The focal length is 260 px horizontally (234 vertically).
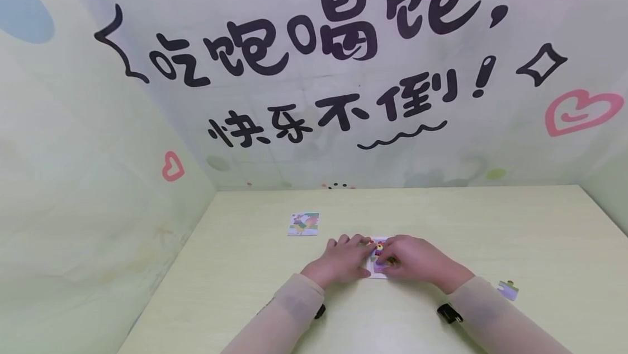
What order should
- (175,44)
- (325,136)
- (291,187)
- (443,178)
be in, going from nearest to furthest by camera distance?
(175,44) → (325,136) → (443,178) → (291,187)

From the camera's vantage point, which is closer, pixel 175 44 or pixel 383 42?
pixel 383 42

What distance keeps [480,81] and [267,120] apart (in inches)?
17.13

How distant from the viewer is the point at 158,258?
1.983ft

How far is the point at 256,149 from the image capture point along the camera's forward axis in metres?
0.668

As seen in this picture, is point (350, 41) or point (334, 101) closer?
point (350, 41)

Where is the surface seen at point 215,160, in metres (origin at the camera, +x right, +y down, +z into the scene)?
(-0.275, -0.051, 0.733)

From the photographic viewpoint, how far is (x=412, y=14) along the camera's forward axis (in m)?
0.395

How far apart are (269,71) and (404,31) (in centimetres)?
25.1

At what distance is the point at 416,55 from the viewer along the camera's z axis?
444mm

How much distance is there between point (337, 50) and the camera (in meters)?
0.453

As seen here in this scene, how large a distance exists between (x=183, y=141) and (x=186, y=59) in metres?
0.233

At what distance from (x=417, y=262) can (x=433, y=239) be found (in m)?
0.151

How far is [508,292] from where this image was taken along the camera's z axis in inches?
18.16

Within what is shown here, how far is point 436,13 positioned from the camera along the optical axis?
1.290 feet

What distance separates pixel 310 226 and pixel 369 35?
0.478 m

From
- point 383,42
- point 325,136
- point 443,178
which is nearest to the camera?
point 383,42

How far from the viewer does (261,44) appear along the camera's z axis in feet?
1.502

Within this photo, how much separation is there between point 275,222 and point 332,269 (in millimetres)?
296

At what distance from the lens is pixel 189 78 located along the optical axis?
1.756 ft

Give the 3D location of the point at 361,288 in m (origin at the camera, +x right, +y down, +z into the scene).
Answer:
(0.094, 0.243, 0.513)

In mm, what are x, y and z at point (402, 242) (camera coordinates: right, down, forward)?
(167, 136, 488)

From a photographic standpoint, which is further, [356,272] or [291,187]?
[291,187]
